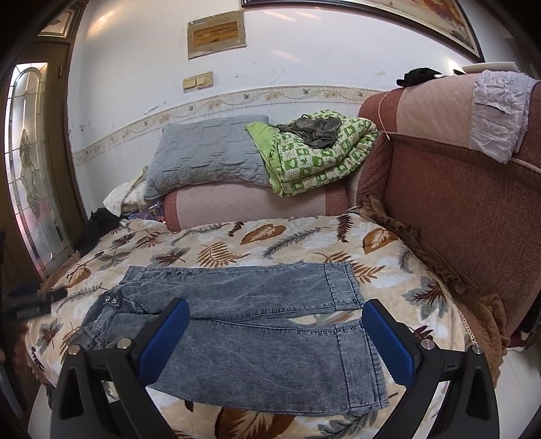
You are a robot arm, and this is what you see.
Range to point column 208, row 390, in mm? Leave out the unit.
244

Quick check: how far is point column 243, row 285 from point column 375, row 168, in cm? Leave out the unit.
68

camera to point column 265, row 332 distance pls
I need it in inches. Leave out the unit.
13

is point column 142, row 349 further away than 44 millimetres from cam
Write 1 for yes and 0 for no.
1

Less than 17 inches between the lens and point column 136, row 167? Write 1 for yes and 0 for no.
0

